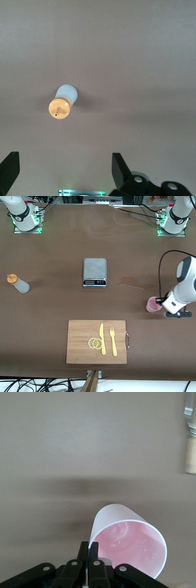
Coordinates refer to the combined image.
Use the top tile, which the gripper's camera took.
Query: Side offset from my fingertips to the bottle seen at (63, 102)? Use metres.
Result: Left: 0.021 metres.
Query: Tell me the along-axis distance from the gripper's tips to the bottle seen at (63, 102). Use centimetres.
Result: Roughly 22.3 centimetres.
